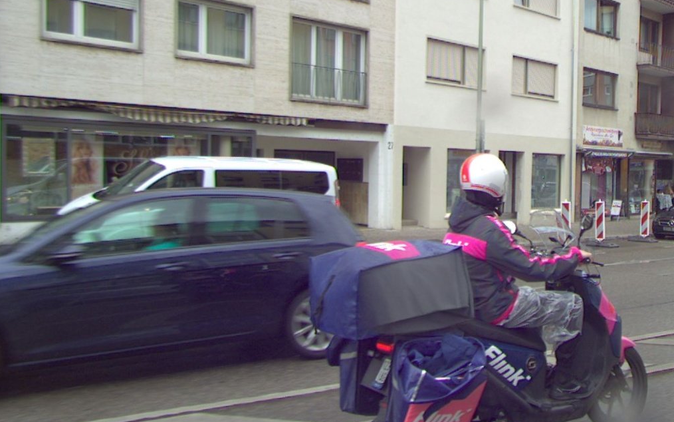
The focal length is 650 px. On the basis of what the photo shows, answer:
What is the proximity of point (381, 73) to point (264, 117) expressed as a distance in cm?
391

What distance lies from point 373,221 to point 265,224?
513 mm

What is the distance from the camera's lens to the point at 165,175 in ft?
38.8

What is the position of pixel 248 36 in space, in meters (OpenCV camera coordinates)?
(-2.14, -4.17, 16.75)

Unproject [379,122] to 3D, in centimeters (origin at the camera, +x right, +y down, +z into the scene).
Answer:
(128, -251, 1931)

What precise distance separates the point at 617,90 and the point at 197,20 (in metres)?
18.4

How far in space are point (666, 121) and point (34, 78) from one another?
2504cm

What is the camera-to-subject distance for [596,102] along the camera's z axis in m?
25.5

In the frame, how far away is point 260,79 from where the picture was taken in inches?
668

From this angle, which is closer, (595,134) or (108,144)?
(108,144)

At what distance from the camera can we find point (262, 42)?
16887mm

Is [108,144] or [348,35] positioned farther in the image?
[108,144]

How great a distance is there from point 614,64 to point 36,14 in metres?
21.5

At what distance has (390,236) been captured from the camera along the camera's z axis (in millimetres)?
3147

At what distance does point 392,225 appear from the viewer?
3.17 meters

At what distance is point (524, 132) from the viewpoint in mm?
22810

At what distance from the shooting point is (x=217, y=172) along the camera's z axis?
11982 mm

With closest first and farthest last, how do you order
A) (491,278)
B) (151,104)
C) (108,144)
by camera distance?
(491,278) → (151,104) → (108,144)

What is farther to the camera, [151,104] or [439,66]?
[439,66]

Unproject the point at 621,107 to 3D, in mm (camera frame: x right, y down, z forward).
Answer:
(12284, -4292, 26641)

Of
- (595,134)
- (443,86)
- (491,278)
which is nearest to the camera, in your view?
(491,278)

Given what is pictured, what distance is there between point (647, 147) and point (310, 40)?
17.4 meters

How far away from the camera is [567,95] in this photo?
24.1 metres
